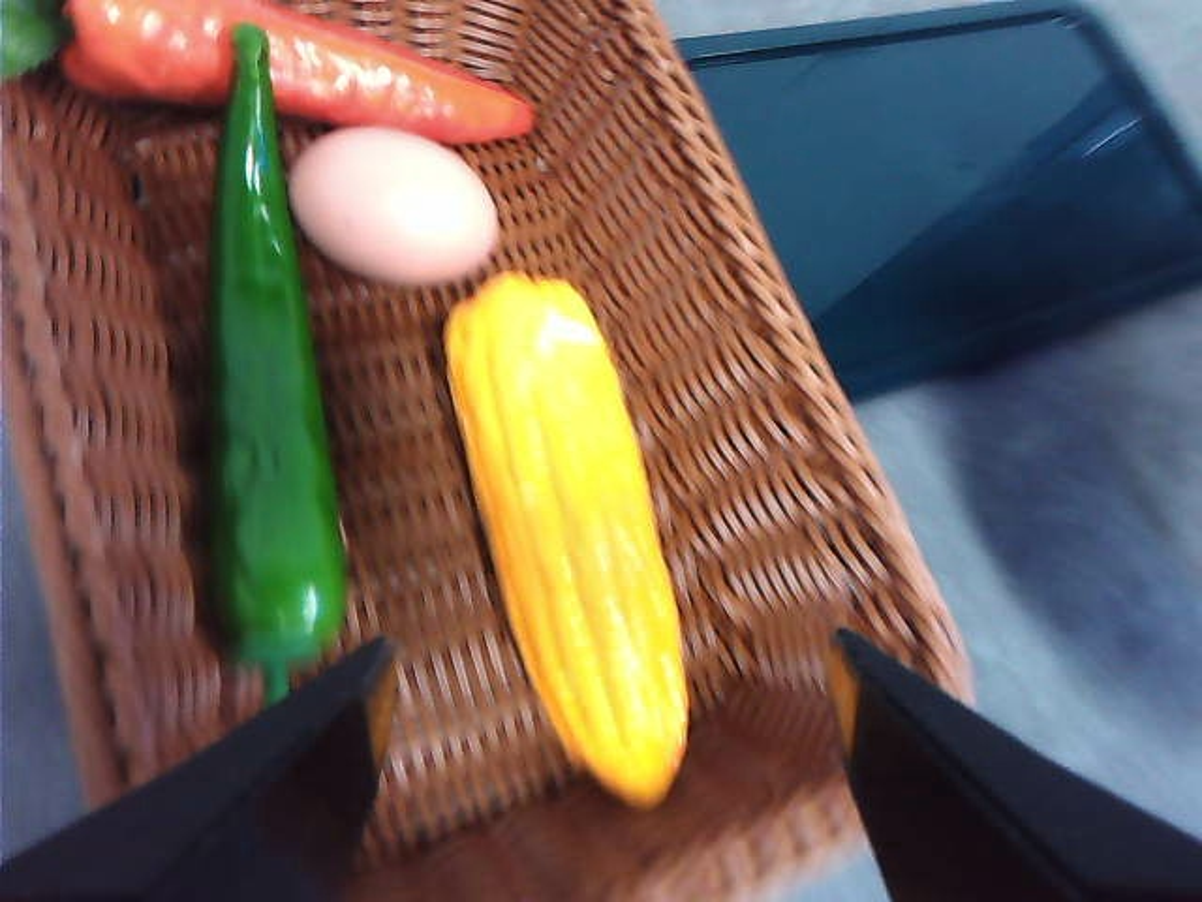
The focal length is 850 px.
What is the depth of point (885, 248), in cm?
34.8
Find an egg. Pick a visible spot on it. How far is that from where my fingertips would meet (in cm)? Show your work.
Where the fingertips would meet: at (622, 657), depth ~ 12.3 cm
Egg: at (393, 205), depth ~ 24.2 cm
Forward = object depth - fingertip depth = 24.2 - 12.3 = 11.9 cm
Right of the fingertips ~ -6.4 cm
Down from the fingertips ~ -10.0 cm
Straight-line distance = sqrt(forward**2 + right**2 + down**2) = sqrt(11.9**2 + (-6.4)**2 + (-10.0)**2) = 16.8 cm
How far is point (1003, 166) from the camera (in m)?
0.383
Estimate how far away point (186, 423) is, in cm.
23.5
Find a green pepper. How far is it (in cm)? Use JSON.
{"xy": [269, 414], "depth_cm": 22.3}
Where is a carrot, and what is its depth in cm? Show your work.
Position in the image: (357, 76)
Edge pixels: (74, 31), (522, 96)
Apparent size = sqrt((522 - 74)**2 + (96 - 31)**2) = 453 px
Actual size ~ 13.6 cm
Distance = focal length * actual size / apparent size = 850 * 13.6 / 453 = 25.5 cm
